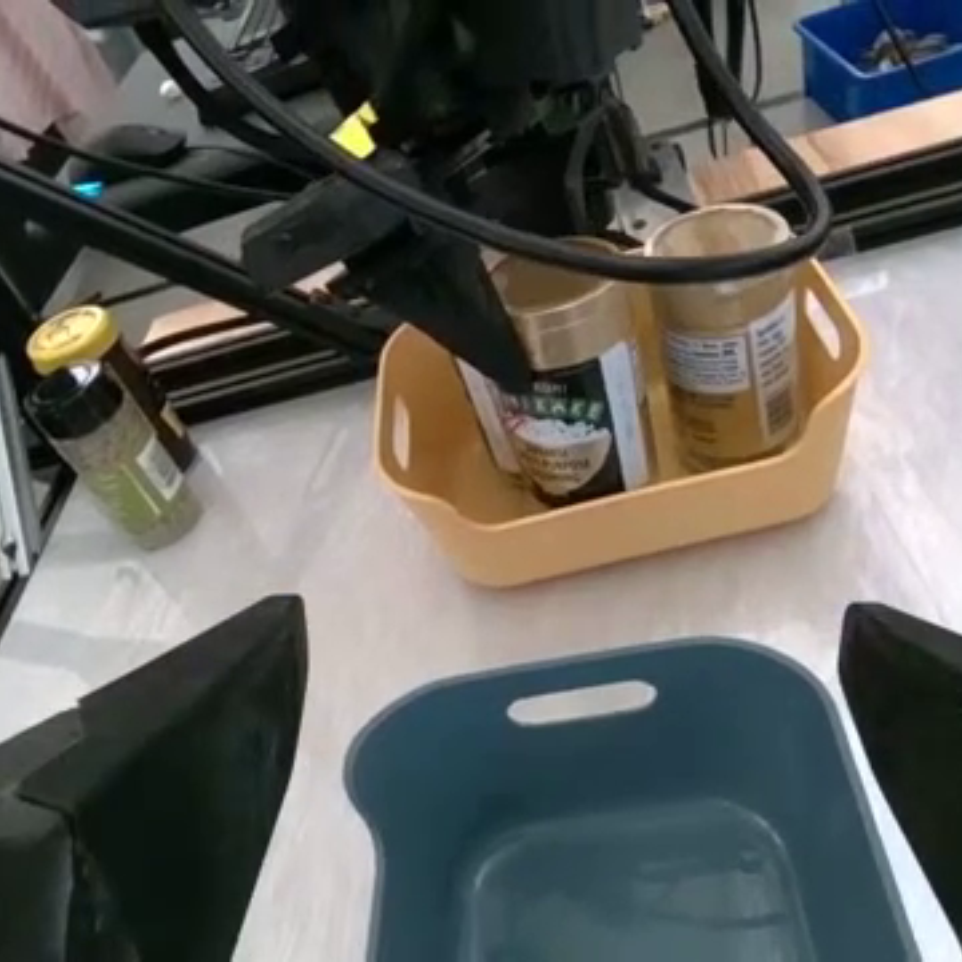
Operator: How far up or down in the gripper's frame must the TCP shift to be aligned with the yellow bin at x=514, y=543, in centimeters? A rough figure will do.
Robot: 10 centimeters down
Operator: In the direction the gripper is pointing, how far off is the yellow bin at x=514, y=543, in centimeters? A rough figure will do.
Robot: 24 centimeters
